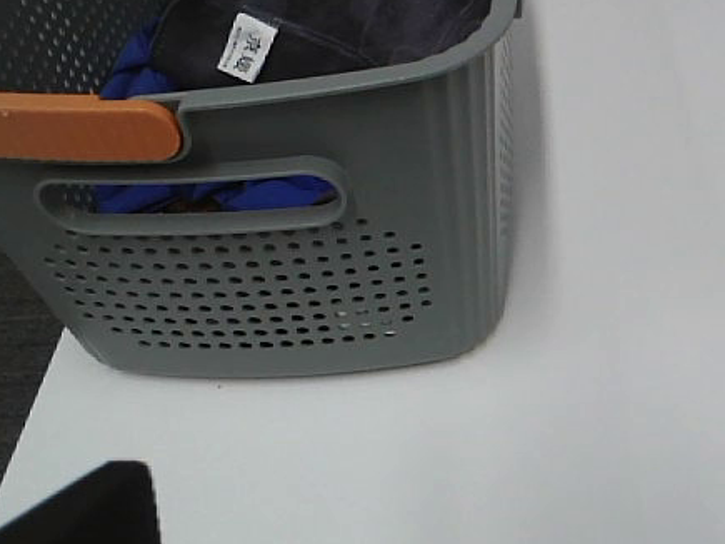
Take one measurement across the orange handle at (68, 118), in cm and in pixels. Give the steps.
Actual size ≈ 2.5 cm
Edge pixels: (67, 160), (69, 94)
Size in pixels = sqrt((69 - 67)^2 + (160 - 94)^2) = 66 px
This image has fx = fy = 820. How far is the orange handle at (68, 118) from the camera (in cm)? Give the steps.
Depth = focal length * actual size / size in pixels = 820 * 2.5 / 66 = 31.1 cm
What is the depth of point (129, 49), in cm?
53.2
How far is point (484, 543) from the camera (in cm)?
37.7
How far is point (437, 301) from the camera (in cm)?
39.7
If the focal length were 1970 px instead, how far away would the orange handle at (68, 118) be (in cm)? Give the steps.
Depth = focal length * actual size / size in pixels = 1970 * 2.5 / 66 = 74.6 cm
